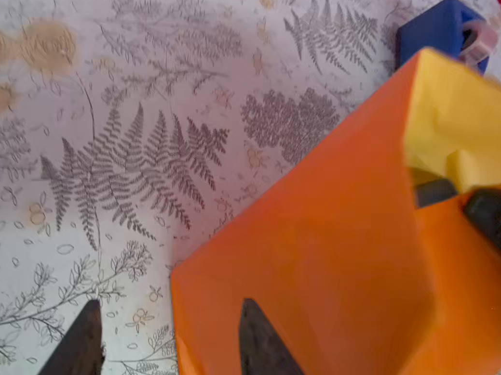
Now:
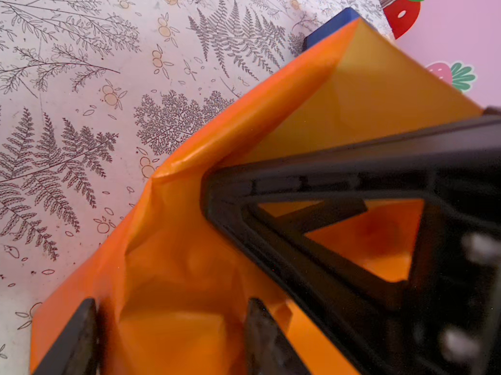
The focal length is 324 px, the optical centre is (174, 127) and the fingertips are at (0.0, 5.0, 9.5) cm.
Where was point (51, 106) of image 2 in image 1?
[177, 107]
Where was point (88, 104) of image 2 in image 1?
[205, 105]
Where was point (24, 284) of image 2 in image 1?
[169, 245]
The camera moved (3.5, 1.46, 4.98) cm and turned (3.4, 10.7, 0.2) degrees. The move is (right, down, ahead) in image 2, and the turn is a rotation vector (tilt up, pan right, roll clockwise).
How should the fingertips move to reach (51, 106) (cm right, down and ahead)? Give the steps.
In image 1: (177, 107)
Lens distortion: small
With the camera's turn undone = (177, 107) rotated by (-3.4, -10.7, -0.2) degrees = (116, 126)
Parallax in x = 116 − 51 = 65 px
Pixels from centre = 116 − 174 = -58 px
Depth = (focal length × move right − pixels from centre × move ahead) ÷ parallax = (324 × 3.5 − (-58) × 4.98) ÷ 65 = (1134 − (-288.84)) ÷ 65 = 1422.84 ÷ 65 = 21.9 cm
Right of the camera = (x − centre x) × depth ÷ focal length = (51 − 174) × 21.9 ÷ 324 = -8.3 cm
Down from the camera = (y − centre y) × depth ÷ focal length = (106 − 127) × 21.9 ÷ 324 = -1.4 cm
Offset = (right, down, depth) − fingertips = (-8.3, -1.4, 21.9) − (0.0, 5.0, 9.5) = (-8.3, -6.4, 12.4) cm
Between the fingers? no
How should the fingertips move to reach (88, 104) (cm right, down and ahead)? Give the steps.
In image 1: (205, 105)
Lens distortion: small
With the camera's turn undone = (205, 105) rotated by (-3.4, -10.7, -0.2) degrees = (144, 124)
Parallax in x = 144 − 88 = 56 px
Pixels from centre = 144 − 174 = -30 px
Depth = (focal length × move right − pixels from centre × move ahead) ÷ parallax = (324 × 3.5 − (-30) × 4.98) ÷ 56 = (1134 − (-149.4)) ÷ 56 = 1283.4 ÷ 56 = 22.9 cm
Right of the camera = (x − centre x) × depth ÷ focal length = (88 − 174) × 22.9 ÷ 324 = -6.1 cm
Down from the camera = (y − centre y) × depth ÷ focal length = (104 − 127) × 22.9 ÷ 324 = -1.6 cm
Offset = (right, down, depth) − fingertips = (-6.1, -1.6, 22.9) − (0.0, 5.0, 9.5) = (-6.1, -6.6, 13.4) cm
Between the fingers? no
